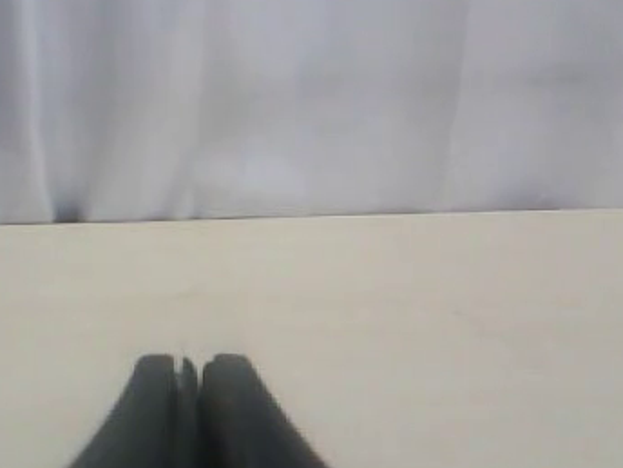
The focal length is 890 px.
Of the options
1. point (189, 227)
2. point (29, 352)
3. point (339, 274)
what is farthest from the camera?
point (189, 227)

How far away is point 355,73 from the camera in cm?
64.7

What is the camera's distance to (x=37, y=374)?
0.493m

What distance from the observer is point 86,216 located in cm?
67.0

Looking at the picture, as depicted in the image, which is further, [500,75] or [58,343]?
[500,75]

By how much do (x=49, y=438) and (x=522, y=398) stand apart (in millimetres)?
253

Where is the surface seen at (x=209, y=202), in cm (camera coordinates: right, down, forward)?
(-7.8, -2.4, 68.0)

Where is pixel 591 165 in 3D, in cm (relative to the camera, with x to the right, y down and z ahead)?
(21.0, -5.2, 71.2)

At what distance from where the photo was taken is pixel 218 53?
62.4 centimetres

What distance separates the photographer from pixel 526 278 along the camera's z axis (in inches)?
24.58

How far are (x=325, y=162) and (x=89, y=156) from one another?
177 mm

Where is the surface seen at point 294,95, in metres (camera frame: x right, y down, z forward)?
(-0.013, -0.101, 0.648)

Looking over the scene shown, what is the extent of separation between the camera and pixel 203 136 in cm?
65.3

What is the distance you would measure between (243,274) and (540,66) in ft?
0.859

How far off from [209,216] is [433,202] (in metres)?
0.174

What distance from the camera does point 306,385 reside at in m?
0.499

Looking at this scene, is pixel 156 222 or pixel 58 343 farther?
pixel 156 222

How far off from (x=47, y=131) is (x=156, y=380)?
1.846 ft

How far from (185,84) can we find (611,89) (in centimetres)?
31.0

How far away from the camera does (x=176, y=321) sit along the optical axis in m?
0.551

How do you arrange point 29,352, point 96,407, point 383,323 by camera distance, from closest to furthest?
point 96,407, point 29,352, point 383,323

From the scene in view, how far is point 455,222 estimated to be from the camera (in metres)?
0.703

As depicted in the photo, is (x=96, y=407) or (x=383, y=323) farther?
(x=383, y=323)
